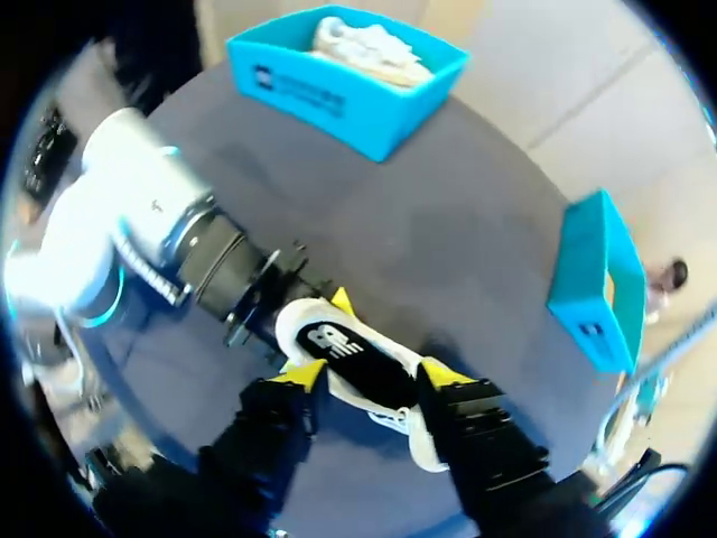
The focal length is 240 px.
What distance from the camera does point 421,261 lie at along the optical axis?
33.5 cm

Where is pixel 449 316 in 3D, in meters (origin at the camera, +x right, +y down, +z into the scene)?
(0.111, 0.060, 0.330)

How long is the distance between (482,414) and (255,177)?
1.245ft

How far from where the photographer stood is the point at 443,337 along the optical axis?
0.32 m

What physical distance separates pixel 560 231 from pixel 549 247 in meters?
0.08

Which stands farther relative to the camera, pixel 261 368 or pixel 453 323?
pixel 453 323

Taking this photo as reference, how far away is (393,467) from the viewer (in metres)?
0.27

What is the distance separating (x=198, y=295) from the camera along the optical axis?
0.15 metres

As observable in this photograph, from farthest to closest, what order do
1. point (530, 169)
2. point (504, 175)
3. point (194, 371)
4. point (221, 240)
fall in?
1. point (530, 169)
2. point (504, 175)
3. point (194, 371)
4. point (221, 240)

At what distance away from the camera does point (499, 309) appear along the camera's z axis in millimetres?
350

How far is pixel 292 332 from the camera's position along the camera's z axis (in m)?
0.19

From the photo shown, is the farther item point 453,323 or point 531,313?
point 531,313

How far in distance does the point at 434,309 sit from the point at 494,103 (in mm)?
1194

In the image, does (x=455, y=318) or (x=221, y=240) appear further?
(x=455, y=318)

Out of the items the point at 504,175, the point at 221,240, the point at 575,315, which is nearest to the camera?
the point at 221,240

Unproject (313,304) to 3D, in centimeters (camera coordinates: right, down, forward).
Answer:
(-5.5, 2.6, 20.7)

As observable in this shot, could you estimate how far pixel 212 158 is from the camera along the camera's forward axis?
0.964 feet

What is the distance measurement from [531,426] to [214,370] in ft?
1.90

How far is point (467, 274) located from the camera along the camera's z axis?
348 mm

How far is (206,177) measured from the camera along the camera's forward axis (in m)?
0.29

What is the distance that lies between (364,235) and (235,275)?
20.2 centimetres

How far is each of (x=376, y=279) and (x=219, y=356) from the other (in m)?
0.24

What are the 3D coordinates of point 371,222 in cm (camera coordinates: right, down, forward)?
(-0.4, -7.5, 32.9)
